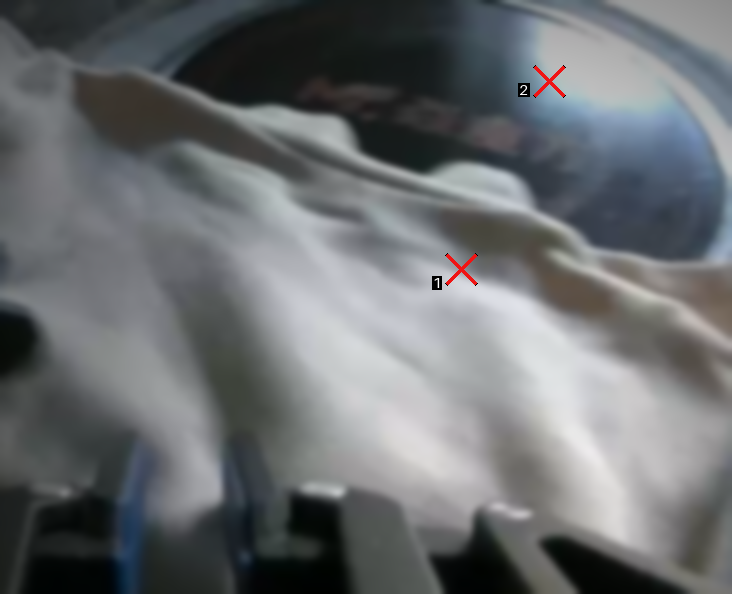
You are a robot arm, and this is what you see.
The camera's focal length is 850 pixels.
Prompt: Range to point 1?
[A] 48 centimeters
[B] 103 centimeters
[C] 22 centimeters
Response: C

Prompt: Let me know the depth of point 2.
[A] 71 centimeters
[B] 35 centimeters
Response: B

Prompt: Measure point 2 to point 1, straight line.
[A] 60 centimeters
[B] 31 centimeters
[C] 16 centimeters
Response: C

